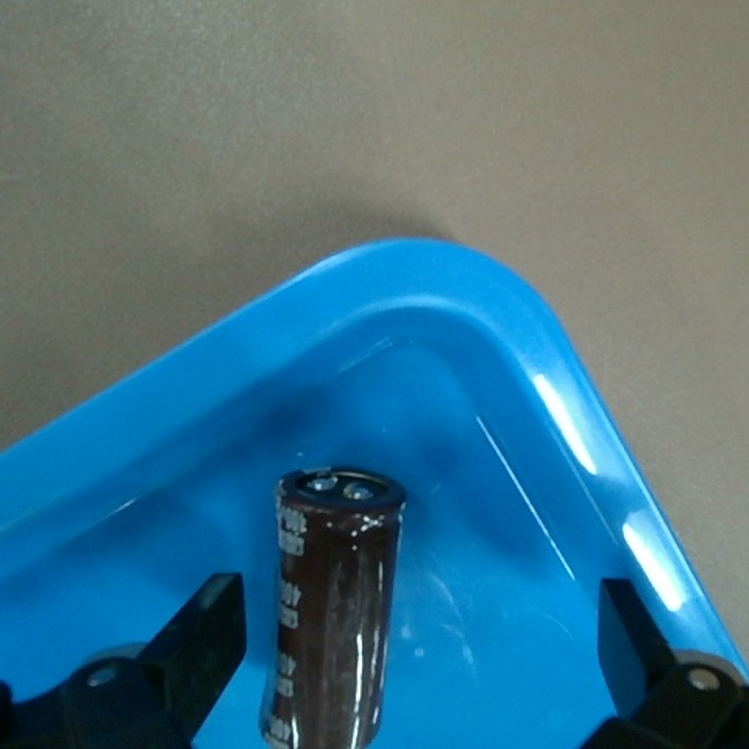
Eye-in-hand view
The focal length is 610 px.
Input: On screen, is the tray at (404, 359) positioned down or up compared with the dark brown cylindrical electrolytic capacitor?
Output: up
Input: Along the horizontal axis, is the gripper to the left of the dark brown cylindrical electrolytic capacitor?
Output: no
